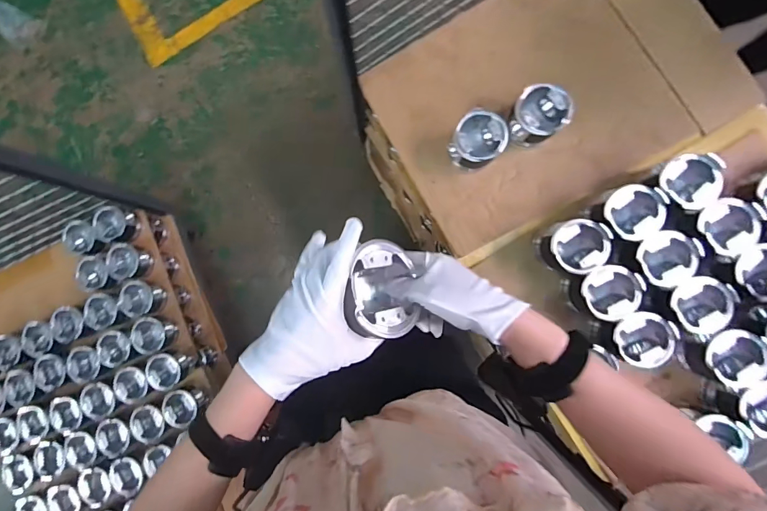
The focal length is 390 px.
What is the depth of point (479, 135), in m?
0.760
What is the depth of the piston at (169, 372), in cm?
113.1
